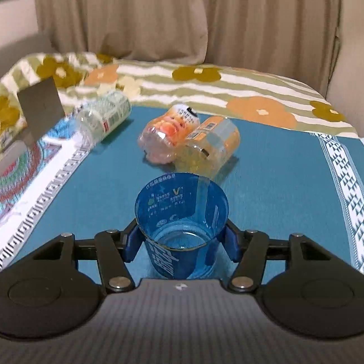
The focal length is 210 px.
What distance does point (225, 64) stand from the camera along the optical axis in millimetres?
1190

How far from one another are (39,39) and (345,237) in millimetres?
1964

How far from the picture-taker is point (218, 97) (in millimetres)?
803

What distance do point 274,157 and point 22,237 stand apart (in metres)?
0.36

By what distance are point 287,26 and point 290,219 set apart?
4.290 ft

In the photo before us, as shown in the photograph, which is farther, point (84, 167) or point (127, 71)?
point (127, 71)

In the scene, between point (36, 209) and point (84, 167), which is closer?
point (36, 209)

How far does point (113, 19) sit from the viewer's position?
108.7 centimetres

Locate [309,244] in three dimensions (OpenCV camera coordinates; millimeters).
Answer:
(57, 28, 77)

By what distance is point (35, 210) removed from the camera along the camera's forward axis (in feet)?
0.71

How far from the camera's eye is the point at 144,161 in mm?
278

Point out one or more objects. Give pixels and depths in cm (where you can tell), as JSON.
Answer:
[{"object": "clear blue plastic cup", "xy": [181, 221]}, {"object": "teal tablecloth", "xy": [275, 173], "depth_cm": 26.4}]

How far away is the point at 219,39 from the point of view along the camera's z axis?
1.08 m

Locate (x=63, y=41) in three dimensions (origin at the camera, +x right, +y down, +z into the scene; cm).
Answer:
(-97.7, -114.9, 121.2)

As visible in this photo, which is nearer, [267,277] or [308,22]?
[267,277]

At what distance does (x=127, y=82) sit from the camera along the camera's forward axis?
98.2 centimetres

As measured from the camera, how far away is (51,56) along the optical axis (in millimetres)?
988

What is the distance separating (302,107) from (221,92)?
1.218ft
